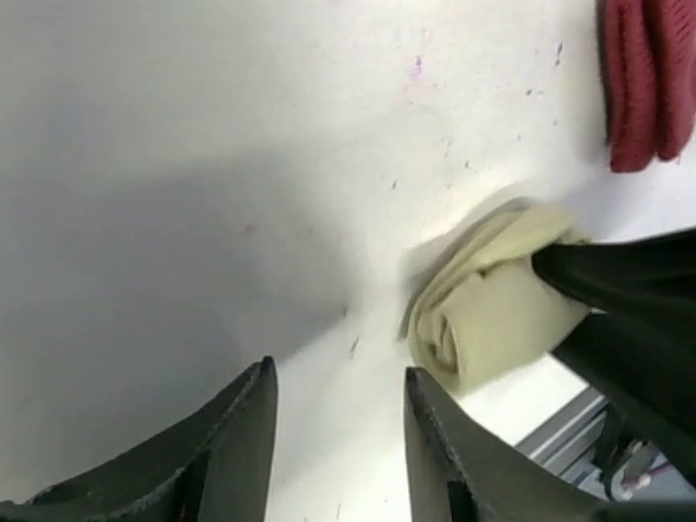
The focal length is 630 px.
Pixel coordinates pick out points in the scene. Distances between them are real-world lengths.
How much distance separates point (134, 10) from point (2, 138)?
0.03m

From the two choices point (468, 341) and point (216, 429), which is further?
point (468, 341)

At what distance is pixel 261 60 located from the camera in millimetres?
125

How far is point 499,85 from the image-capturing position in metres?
0.18

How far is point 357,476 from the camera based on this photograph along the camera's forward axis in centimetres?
20.8

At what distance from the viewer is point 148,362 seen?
13.4cm

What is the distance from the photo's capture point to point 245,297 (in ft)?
0.48

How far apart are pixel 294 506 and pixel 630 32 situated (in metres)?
0.18

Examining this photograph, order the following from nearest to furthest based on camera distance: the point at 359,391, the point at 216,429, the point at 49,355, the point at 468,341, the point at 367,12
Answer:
the point at 216,429 → the point at 49,355 → the point at 367,12 → the point at 468,341 → the point at 359,391

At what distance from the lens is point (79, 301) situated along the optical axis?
118mm

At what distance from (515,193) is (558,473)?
0.21 meters

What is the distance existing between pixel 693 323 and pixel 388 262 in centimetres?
8.0

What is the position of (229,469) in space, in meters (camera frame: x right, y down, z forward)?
(-0.018, 0.032, 0.096)

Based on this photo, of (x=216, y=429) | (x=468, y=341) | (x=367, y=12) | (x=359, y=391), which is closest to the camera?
(x=216, y=429)

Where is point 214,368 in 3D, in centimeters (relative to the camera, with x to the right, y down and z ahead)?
(-3.1, 2.5, 14.7)

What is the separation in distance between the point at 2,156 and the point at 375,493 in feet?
0.55

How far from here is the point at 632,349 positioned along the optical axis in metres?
0.19

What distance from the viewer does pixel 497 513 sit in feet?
0.20

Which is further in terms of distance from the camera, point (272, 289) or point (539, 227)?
point (539, 227)

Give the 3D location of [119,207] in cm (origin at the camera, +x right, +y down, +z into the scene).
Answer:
(-4.2, -1.0, 11.7)

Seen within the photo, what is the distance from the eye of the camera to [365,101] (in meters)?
0.15

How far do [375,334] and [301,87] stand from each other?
7.9 centimetres

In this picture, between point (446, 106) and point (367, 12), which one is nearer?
point (367, 12)
